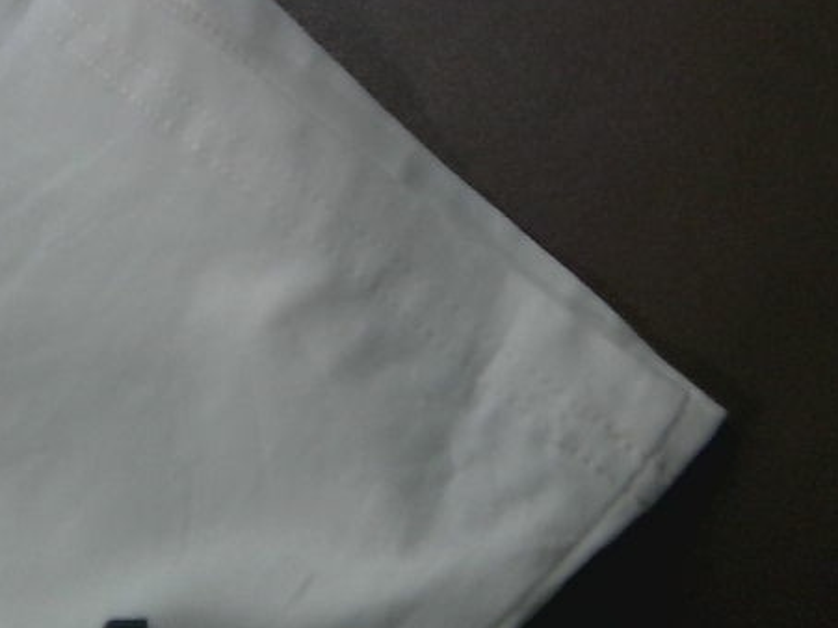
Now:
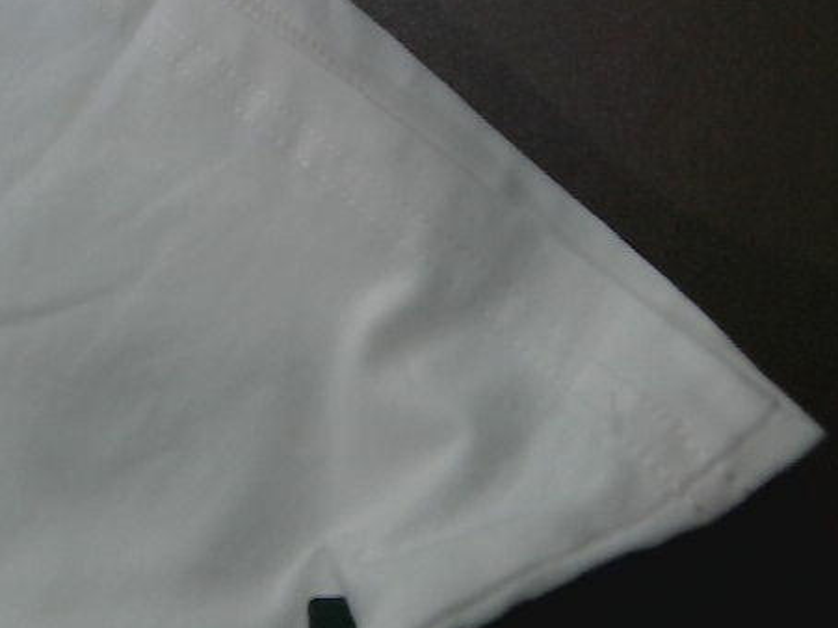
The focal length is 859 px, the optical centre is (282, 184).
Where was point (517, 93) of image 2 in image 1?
[416, 79]
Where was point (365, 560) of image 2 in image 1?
[241, 566]
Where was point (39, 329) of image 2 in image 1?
out of view
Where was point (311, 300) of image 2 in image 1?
[198, 292]
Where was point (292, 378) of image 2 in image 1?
[175, 374]
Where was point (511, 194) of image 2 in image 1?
[406, 183]
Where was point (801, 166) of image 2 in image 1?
[698, 158]
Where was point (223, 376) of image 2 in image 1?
[105, 371]
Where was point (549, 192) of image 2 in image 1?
[443, 182]
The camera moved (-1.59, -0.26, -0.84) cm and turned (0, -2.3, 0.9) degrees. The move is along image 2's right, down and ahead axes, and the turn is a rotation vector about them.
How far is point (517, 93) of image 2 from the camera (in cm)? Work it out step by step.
Same point in image 1: (416, 79)
Lens distortion: small
Without the rotation = (416, 79) rotated by (0, 2.3, -0.9) degrees = (450, 76)
Parallax in x = 450 - 517 = -67 px
Pixels from centre = 450 - 282 = 168 px
Depth = (focal length * move right - pixels from centre * move ahead) / parallax = (859 * (-1.59) - 168 * (-0.84)) / (-67) = (-1365.81 - (-141.12)) / (-67) = -1224.69 / (-67) = 18.3 cm
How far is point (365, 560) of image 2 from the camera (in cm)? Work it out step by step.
Same point in image 1: (241, 566)
Lens distortion: small
Without the rotation = (241, 566) rotated by (0, 2.3, -0.9) degrees = (282, 566)
Parallax in x = 282 - 365 = -83 px
Pixels from centre = 282 - 282 = 0 px
Depth = (focal length * move right - pixels from centre * move ahead) / parallax = (859 * (-1.59) - 0 * (-0.84)) / (-83) = (-1365.81 - 0) / (-83) = -1365.81 / (-83) = 16.5 cm
